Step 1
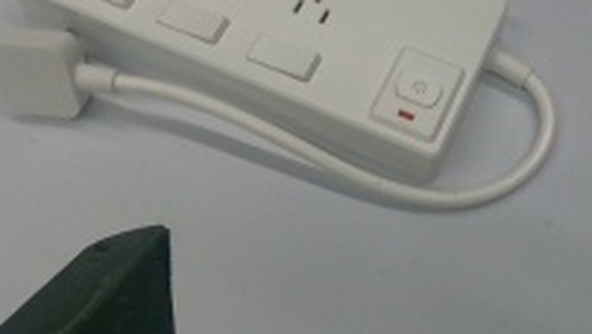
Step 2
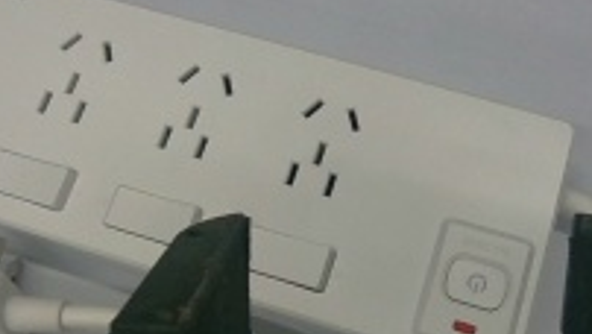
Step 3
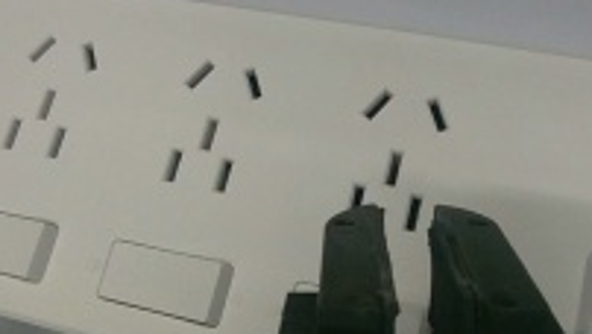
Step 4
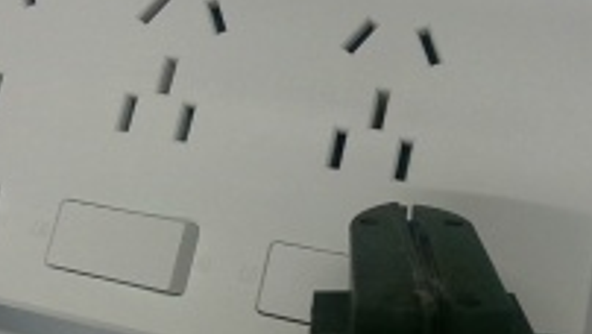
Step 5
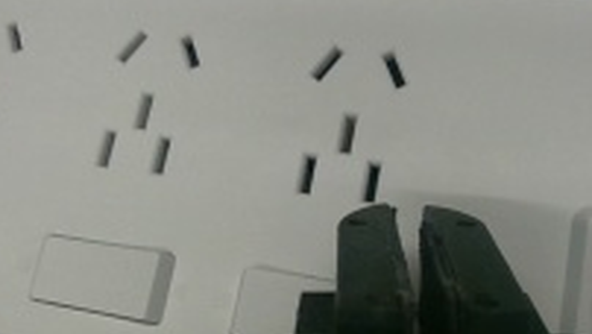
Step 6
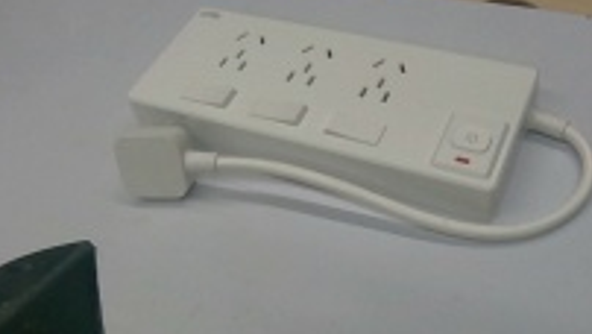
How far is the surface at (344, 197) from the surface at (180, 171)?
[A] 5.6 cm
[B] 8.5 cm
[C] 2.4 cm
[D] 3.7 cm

B

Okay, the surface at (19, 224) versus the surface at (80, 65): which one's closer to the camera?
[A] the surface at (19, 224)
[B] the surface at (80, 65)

A

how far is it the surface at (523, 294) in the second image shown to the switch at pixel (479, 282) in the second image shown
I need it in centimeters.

1.4 cm

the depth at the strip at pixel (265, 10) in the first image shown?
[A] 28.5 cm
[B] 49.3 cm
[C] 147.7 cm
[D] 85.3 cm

A

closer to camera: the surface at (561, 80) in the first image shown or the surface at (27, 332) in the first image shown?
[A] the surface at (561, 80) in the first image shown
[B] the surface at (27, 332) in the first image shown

B

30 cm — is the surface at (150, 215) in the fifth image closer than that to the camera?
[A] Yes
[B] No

A

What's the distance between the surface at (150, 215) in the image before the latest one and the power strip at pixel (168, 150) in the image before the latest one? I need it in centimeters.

1.4 cm

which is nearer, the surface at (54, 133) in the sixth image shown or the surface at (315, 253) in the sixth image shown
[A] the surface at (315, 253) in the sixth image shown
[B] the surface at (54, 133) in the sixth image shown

A

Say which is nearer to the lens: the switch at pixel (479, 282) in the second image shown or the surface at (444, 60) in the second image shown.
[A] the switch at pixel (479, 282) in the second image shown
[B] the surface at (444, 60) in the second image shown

A

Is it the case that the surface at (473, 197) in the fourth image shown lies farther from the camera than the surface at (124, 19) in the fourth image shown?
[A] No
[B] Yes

A

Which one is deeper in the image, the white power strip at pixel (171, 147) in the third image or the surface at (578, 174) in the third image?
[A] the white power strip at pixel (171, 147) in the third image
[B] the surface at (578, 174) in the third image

A

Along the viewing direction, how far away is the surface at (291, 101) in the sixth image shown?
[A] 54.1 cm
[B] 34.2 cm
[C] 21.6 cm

B

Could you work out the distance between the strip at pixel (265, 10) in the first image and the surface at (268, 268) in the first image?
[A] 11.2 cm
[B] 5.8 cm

A

